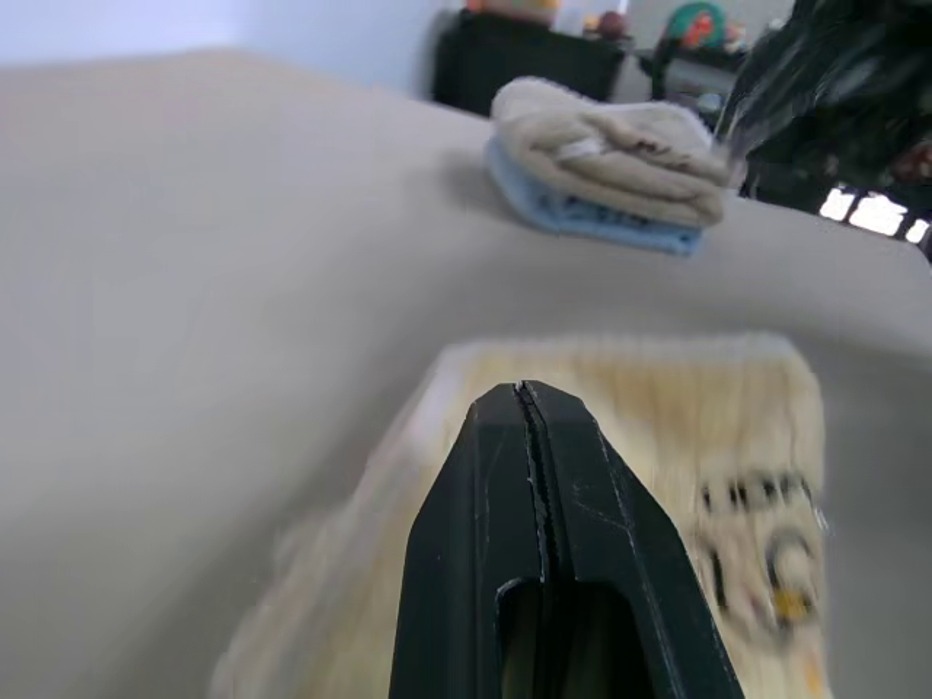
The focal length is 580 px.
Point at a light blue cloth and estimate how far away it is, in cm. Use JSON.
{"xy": [564, 214], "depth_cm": 39.9}
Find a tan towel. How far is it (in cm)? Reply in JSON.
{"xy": [714, 421], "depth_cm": 15.5}
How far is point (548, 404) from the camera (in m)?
0.084
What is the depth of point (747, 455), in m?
0.148
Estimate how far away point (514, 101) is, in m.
0.406
